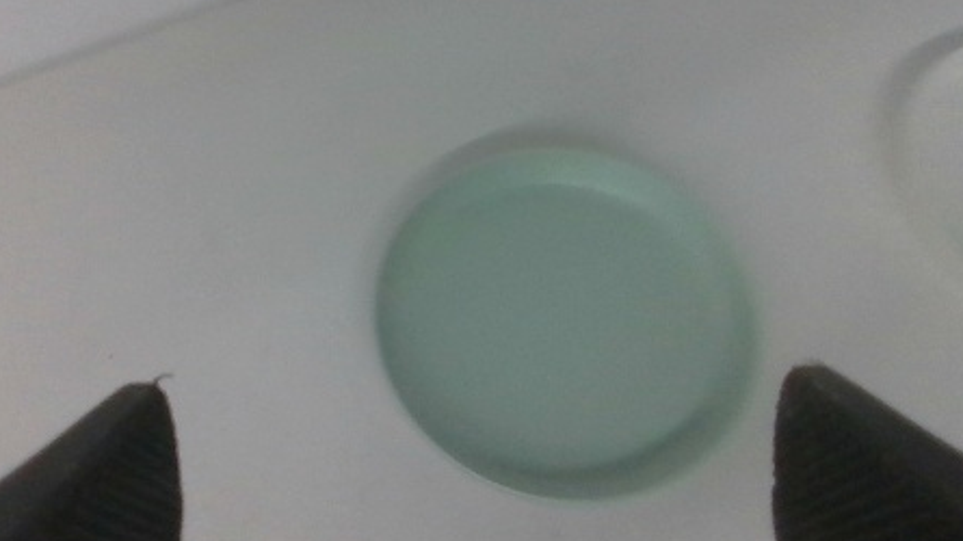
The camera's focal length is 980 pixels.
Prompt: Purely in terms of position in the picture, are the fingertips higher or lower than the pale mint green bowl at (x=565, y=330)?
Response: The fingertips are lower in the picture.

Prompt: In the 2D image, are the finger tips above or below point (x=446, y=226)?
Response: In the 2D image, the finger tips are below point (x=446, y=226).

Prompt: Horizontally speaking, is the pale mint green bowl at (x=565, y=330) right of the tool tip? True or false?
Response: True

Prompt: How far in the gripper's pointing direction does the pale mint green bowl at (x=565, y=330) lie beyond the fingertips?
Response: 33.1 centimetres ahead.

